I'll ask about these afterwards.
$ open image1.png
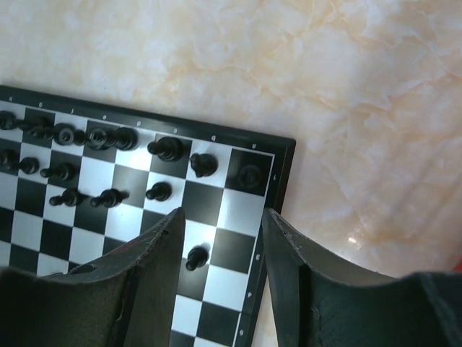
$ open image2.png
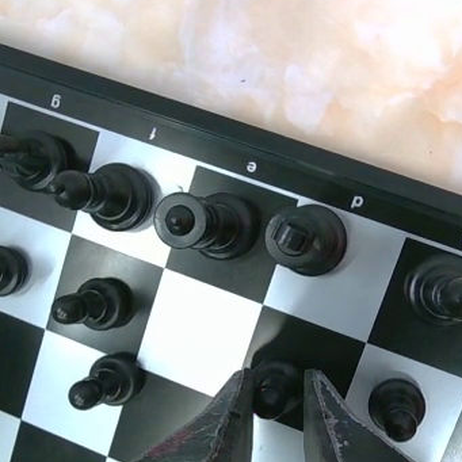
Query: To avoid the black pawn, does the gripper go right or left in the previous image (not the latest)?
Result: right
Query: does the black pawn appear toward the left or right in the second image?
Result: left
